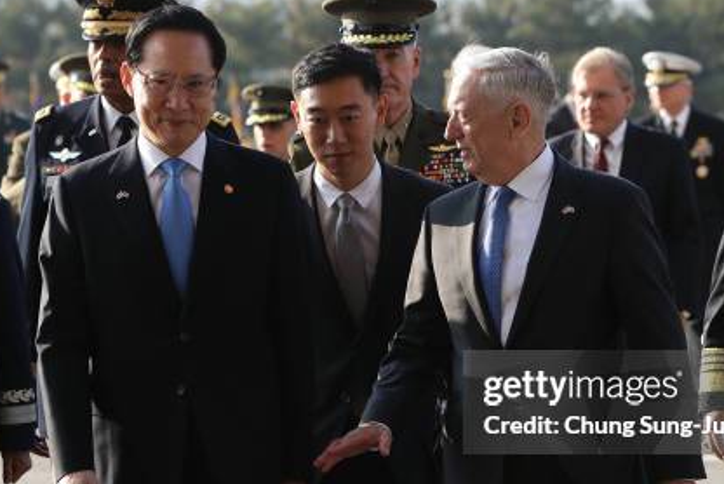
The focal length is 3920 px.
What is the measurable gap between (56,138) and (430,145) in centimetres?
121

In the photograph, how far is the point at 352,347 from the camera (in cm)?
1087

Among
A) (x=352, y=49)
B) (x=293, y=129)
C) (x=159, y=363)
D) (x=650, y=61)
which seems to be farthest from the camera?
(x=650, y=61)

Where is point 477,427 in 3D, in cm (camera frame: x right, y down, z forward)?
(28, 45, 960)

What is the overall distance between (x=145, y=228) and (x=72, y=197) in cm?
20

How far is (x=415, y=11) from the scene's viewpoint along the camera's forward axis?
42.6 feet

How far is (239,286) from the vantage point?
30.1 feet

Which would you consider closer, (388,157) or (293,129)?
(388,157)

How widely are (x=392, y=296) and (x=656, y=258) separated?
156 cm

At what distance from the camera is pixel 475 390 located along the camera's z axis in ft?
31.6

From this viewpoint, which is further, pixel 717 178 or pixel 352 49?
pixel 717 178

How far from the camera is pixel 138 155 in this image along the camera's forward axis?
933 cm

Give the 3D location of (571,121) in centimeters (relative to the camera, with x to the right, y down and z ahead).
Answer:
(130, -75, 2438)

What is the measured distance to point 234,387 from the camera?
9.14 meters

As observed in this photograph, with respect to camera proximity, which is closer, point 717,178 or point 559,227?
point 559,227

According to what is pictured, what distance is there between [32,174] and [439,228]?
2.74m

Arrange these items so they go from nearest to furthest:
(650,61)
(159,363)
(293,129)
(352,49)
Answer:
(159,363) < (352,49) < (293,129) < (650,61)

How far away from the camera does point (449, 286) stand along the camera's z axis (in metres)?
9.76

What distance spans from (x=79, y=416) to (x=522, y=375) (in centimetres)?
110

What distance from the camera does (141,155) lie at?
9.33 metres

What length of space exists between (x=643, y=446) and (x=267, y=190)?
3.68 feet

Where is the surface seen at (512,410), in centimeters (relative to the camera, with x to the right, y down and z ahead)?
(36, 41, 949)

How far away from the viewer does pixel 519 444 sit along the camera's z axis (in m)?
9.51
